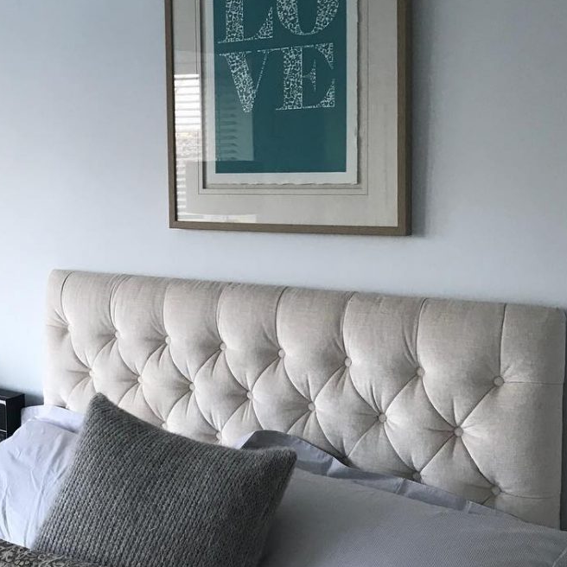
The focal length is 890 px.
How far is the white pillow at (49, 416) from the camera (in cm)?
244.7
